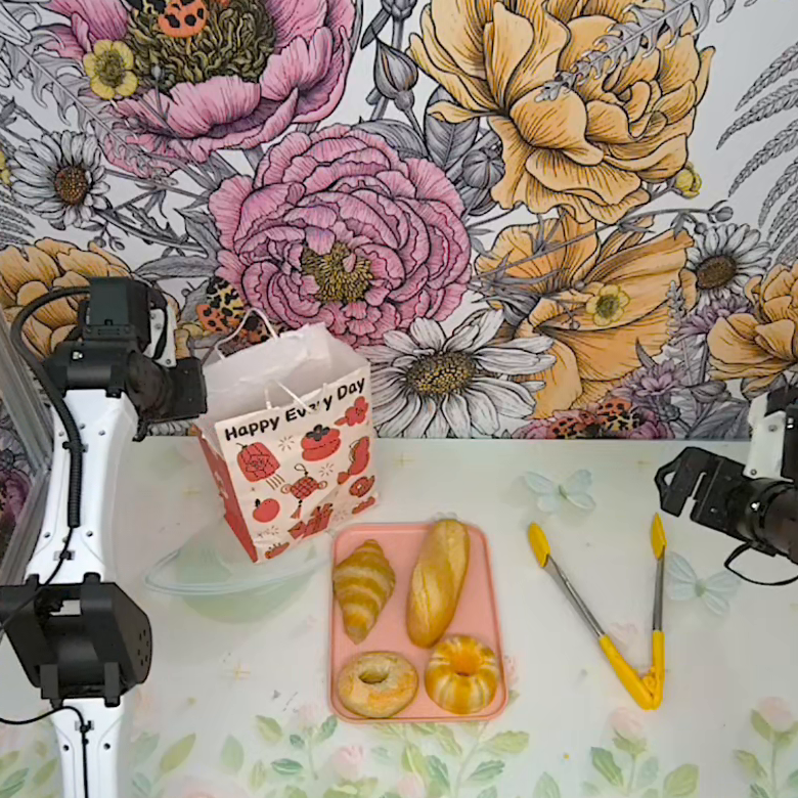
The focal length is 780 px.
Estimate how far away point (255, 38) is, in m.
0.83
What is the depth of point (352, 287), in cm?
105.9
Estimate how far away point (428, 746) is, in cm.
92.3
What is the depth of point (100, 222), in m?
0.98
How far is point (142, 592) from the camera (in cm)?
106.6
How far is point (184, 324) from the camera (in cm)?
110.5
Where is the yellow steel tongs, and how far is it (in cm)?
(650, 688), 94.5 cm
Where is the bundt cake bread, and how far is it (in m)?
(462, 673), 0.944 m
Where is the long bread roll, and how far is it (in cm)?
(442, 560), 104.3 cm
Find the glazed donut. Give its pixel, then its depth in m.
(370, 684), 0.933 m
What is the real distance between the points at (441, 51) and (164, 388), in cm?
47.2
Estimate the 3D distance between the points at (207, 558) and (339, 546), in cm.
18.8
